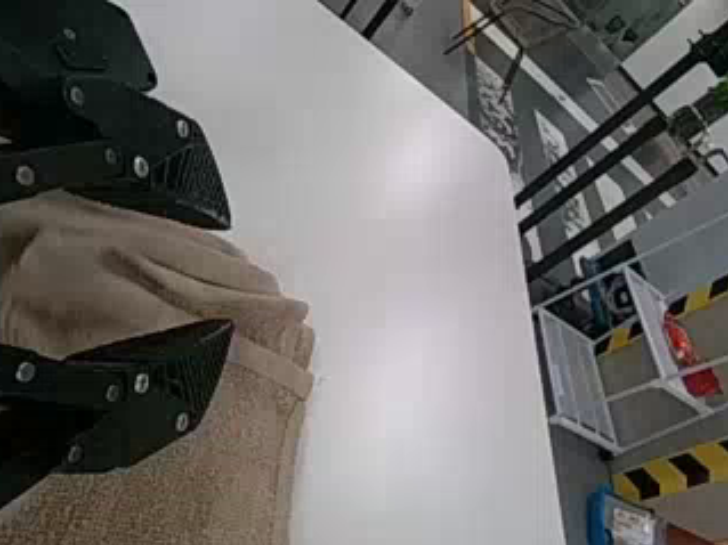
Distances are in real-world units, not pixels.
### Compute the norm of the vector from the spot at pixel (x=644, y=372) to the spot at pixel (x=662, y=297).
13.1 inches

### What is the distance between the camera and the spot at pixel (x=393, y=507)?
12.1 inches

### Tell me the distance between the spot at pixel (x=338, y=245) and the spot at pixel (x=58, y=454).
11.6 inches

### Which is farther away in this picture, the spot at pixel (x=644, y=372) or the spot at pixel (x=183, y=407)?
The spot at pixel (x=644, y=372)

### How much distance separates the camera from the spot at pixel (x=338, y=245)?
16.2 inches

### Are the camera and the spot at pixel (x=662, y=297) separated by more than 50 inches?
Yes

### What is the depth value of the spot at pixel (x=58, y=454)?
5.1 inches

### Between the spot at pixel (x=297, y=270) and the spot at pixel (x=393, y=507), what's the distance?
6.8 inches

